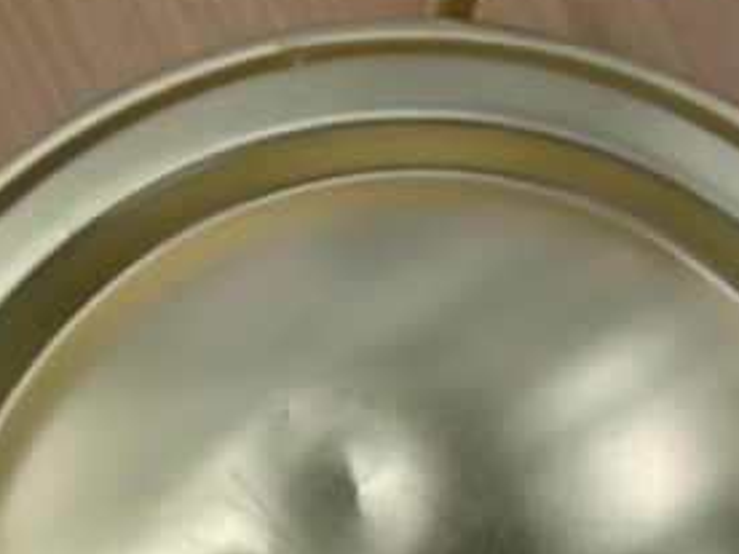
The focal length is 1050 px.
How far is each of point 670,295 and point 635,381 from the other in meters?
0.01

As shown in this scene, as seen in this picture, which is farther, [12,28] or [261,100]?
[12,28]

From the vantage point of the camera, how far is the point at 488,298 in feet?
0.49

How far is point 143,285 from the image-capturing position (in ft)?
0.52

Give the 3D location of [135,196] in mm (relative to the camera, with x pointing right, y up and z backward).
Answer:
(-33, 11, -156)

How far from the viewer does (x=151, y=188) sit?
0.16 meters

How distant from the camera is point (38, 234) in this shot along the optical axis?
0.516 ft

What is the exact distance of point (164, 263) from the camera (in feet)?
0.52

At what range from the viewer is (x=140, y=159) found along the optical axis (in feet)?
0.51

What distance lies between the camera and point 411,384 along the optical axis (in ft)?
0.49

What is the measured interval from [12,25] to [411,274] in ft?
0.45

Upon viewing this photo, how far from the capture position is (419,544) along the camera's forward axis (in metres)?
0.14

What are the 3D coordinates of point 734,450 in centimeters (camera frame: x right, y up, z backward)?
(5.2, -2.5, -14.1)

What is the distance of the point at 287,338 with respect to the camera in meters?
0.15

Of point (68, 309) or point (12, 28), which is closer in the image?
point (68, 309)

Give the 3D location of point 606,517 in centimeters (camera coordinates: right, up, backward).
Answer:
(3.3, -3.4, -14.1)

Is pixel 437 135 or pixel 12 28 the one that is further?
pixel 12 28

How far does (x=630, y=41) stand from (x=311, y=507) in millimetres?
125

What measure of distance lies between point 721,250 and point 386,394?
5.2cm

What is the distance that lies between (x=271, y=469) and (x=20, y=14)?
5.53 inches
